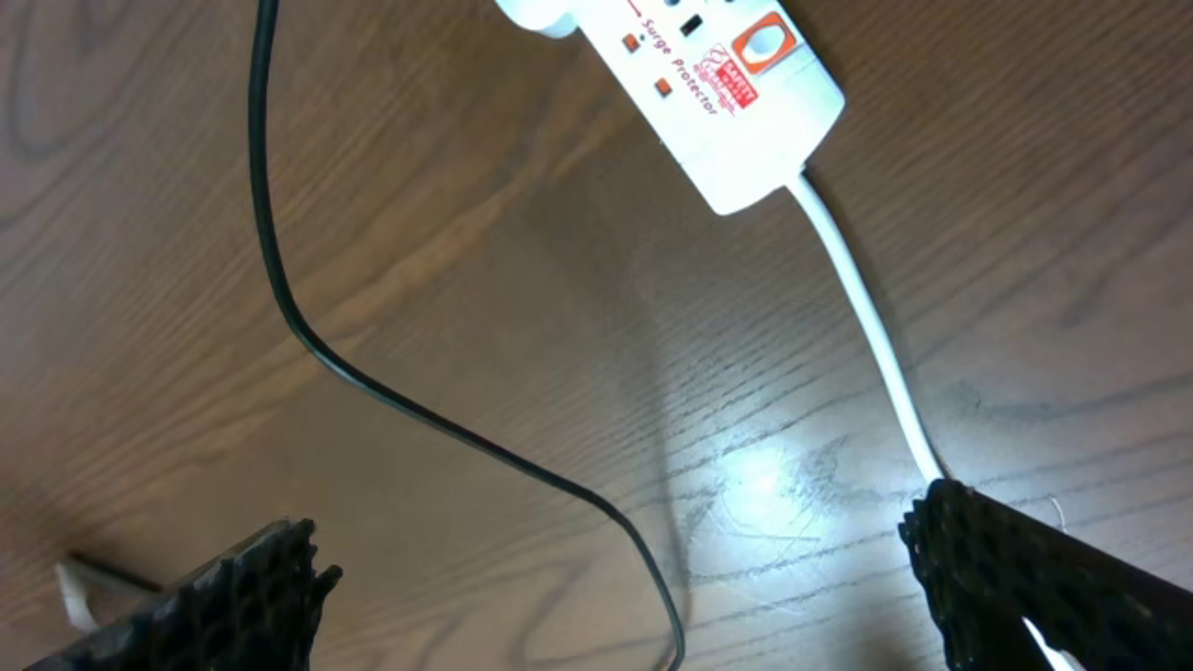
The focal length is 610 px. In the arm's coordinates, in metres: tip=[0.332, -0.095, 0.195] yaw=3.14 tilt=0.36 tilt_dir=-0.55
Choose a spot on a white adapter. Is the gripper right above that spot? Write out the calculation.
White adapter: at (714, 64)
Going straight down, the gripper lands at: (727, 304)
Error right in the image ≈ -0.008 m
Error up in the image ≈ 0.101 m
Image right, in the arm's axes = (cos(yaw), sin(yaw)) = (cos(3.14), sin(3.14)) = (-1.000, 0.002)
Image up, in the arm's axes = (-sin(yaw), cos(yaw)) = (-0.002, -1.000)
Move = error right × image right + error up × image up = -0.008 × (-1.000, 0.002) + 0.101 × (-0.002, -1.000) = (0.008, -0.101) m
Goal = tip + move = (0.332, -0.095) + (0.008, -0.101) = (0.340, -0.196) m
Length of the move = √(0.008² + (-0.101)²) = 0.101 m
Lined up (within 0.02 m)? 0.101 ≥ 0.02, so no
